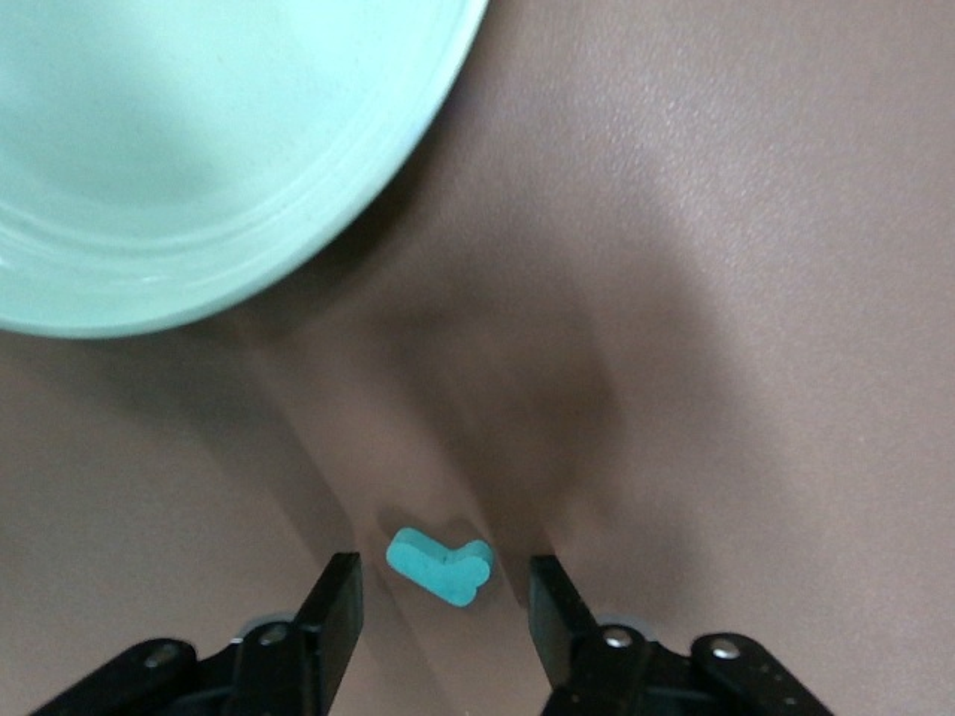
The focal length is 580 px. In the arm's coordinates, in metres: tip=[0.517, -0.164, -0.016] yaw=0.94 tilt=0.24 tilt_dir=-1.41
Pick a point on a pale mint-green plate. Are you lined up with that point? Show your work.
Pale mint-green plate: at (194, 142)
Where the gripper would land: (445, 583)
Gap right in the image: about -0.055 m
Gap up in the image: about 0.120 m
Image right, in the arm's axes = (cos(yaw), sin(yaw)) = (cos(0.94), sin(0.94)) = (0.590, 0.808)
Image up, in the arm's axes = (-sin(yaw), cos(yaw)) = (-0.808, 0.590)
Move = gap right * image right + gap up * image up = -0.055 * (0.590, 0.808) + 0.120 * (-0.808, 0.590) = (-0.129, 0.026) m
Goal = tip + move = (0.517, -0.164) + (-0.129, 0.026) = (0.388, -0.138) m
Length of the move = sqrt((-0.129)^2 + 0.026^2) = 0.132 m
Lined up (within 0.02 m)? 0.132 >= 0.02, so no
